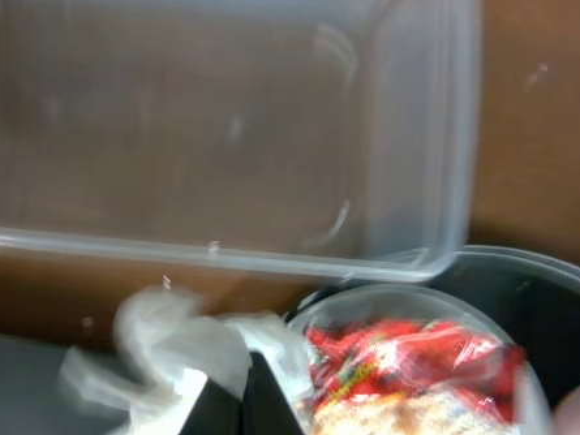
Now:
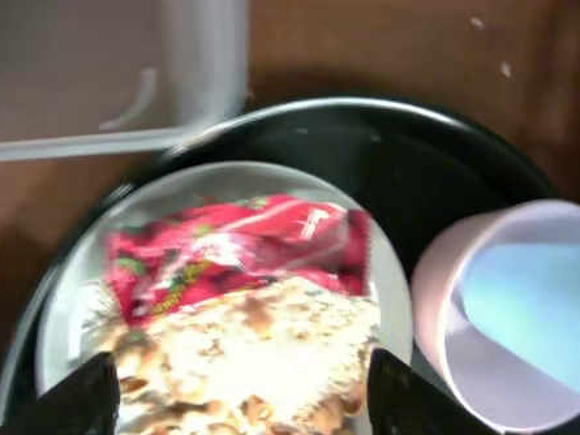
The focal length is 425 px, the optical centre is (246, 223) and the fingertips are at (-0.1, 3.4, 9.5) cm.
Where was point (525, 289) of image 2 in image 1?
out of view
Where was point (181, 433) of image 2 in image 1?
out of view
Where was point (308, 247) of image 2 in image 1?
[463, 370]
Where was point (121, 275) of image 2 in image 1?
[308, 361]
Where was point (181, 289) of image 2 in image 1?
[352, 384]
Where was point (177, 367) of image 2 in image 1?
out of view
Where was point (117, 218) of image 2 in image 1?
[313, 314]
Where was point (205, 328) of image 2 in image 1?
[363, 422]
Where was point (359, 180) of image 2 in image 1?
[508, 319]
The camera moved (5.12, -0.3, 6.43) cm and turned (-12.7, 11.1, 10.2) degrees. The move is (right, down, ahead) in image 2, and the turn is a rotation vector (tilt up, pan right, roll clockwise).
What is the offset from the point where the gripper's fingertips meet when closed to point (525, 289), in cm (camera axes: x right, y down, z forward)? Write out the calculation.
In image 1: out of view, so can't triangulate
Estimated depth ≈ 20.4 cm
Right of the camera ≈ 13.6 cm
Down from the camera ≈ 3.2 cm
From the fingertips = (right, down, depth) − fingertips = (13.6, 3.2, 20.4) − (-0.1, 3.4, 9.5) = (13.7, -0.2, 10.9) cm
Between the fingers? no
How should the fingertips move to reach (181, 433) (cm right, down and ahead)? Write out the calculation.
In image 1: out of view, so can't triangulate
Estimated depth ≈ 21.3 cm
Right of the camera = (x − centre x) × depth ÷ focal length = (181 − 246) × 21.3 ÷ 425 = -3.3 cm
Down from the camera = (y − centre y) × depth ÷ focal length = (433 − 223) × 21.3 ÷ 425 = 10.5 cm
From the fingertips = (right, down, depth) − fingertips = (-3.3, 10.5, 21.3) − (-0.1, 3.4, 9.5) = (-3.2, 7.1, 11.8) cm
Between the fingers? no
